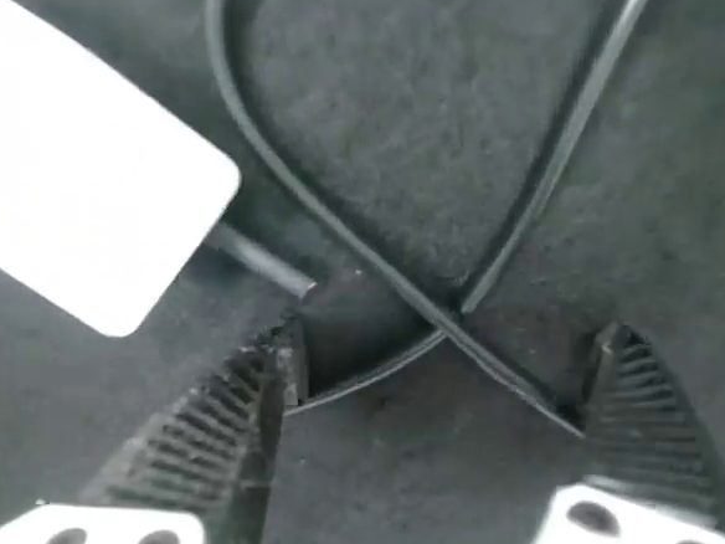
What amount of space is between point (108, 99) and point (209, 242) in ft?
0.109

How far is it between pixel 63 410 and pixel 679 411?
0.126m

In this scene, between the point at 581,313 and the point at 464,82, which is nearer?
the point at 464,82

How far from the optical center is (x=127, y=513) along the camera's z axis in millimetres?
76

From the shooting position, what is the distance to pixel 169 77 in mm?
99

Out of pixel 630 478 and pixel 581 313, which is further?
pixel 581 313

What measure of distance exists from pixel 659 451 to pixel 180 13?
104 millimetres

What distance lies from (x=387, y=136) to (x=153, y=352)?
0.069m

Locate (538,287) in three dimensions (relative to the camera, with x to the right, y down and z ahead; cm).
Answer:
(3.7, 0.3, 11.9)

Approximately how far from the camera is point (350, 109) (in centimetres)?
10.2

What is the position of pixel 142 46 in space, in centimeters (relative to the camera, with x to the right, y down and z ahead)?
(-3.8, -3.9, 9.7)

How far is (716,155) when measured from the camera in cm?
10.8

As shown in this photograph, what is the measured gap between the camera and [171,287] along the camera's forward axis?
0.117m

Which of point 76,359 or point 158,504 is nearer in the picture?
point 158,504

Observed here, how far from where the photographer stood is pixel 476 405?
0.132 meters

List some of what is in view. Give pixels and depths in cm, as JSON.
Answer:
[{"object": "white rectangular socket block", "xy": [73, 205], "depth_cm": 8.7}]

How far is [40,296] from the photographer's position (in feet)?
0.384

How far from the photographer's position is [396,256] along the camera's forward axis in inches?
4.53
